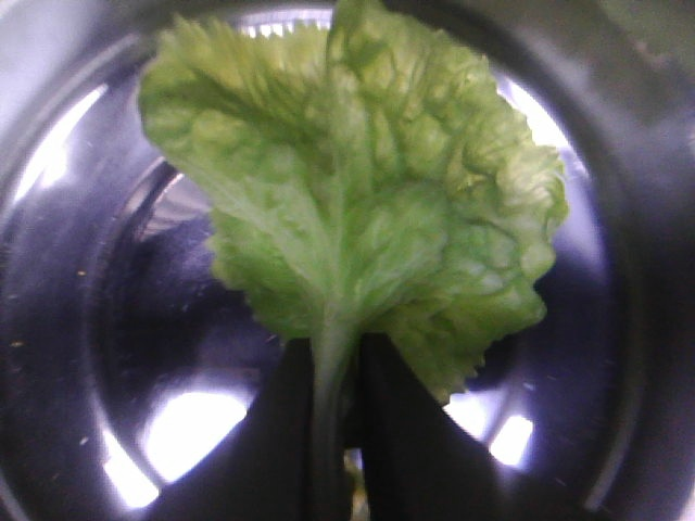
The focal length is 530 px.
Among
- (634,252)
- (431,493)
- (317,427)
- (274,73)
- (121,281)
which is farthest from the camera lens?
(121,281)

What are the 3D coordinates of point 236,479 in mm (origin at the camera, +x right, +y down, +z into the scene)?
(-12, 30, 66)

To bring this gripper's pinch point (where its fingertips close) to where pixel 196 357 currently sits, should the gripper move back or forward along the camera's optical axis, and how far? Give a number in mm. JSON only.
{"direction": "forward", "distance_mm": 23}

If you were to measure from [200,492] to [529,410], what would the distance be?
103 millimetres

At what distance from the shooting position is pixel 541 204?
0.386 ft

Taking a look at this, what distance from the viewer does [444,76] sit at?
0.387 ft

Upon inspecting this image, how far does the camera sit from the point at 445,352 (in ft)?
0.399

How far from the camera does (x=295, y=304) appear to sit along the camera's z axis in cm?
12.0

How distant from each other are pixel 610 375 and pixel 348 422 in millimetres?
75

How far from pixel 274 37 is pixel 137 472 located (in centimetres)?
11.4

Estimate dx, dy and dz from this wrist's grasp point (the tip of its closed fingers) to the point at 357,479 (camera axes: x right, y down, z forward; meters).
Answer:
(0.005, 0.025, 0.001)

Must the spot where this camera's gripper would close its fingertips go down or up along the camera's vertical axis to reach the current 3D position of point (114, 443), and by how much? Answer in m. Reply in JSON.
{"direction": "down", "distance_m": 0.024}

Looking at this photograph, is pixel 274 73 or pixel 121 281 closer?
pixel 274 73

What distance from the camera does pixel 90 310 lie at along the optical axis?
5.85 inches

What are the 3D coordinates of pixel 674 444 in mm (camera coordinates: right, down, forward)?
(81, 50, 129)

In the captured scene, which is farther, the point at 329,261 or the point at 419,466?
the point at 329,261

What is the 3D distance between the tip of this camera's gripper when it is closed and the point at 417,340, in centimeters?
1.9

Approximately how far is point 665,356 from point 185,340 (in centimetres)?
12.2

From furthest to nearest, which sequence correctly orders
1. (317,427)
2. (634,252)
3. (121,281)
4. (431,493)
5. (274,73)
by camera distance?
1. (121,281)
2. (634,252)
3. (274,73)
4. (317,427)
5. (431,493)

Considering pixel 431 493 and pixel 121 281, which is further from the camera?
pixel 121 281

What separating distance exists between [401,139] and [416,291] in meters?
0.033

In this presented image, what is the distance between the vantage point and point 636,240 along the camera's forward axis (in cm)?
13.7

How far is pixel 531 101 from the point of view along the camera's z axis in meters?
0.141

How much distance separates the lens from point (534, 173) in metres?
0.118

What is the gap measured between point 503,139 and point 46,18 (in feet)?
0.343

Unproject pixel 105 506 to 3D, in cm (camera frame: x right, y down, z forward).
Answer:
(-6.1, 7.1, 14.2)

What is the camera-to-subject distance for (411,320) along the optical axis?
4.70 inches
